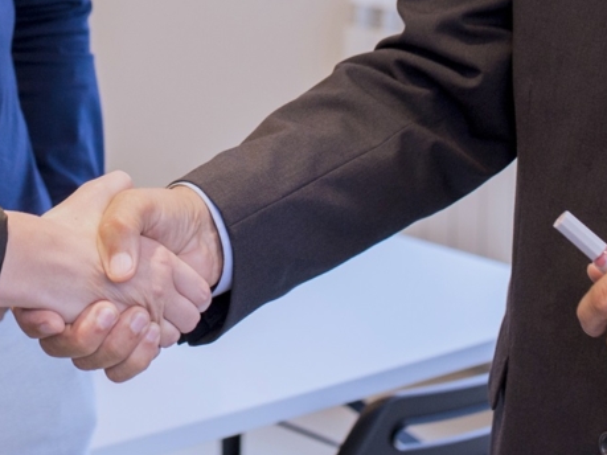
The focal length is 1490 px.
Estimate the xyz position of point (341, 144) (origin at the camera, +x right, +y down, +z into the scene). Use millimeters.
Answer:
(38, -82, 1486)

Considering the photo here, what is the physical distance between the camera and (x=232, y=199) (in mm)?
1463

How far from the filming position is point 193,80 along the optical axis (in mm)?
4091

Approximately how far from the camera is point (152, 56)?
4186 mm

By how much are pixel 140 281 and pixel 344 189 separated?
0.22m

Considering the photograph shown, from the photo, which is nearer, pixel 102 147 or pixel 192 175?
pixel 192 175

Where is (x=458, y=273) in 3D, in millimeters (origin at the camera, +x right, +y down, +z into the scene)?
(282, 83, 2771)

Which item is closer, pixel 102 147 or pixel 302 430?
pixel 102 147

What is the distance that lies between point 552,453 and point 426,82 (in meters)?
0.40

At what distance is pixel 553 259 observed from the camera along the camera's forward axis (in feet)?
4.34

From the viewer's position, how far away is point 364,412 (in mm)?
1996

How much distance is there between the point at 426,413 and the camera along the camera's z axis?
2049mm

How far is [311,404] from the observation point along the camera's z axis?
219 centimetres

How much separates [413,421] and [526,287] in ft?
2.30

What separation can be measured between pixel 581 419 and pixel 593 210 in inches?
7.0

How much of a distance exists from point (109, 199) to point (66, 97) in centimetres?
31

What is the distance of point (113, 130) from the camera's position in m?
4.38

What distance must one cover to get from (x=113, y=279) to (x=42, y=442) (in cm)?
20

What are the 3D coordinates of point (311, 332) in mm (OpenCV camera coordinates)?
(12, 170, 2432)

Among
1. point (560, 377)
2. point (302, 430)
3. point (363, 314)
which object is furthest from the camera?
point (302, 430)

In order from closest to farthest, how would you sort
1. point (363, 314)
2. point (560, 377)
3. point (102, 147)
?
point (560, 377), point (102, 147), point (363, 314)

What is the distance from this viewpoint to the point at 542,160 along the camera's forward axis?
4.33 ft

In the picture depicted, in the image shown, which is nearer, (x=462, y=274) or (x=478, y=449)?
(x=478, y=449)
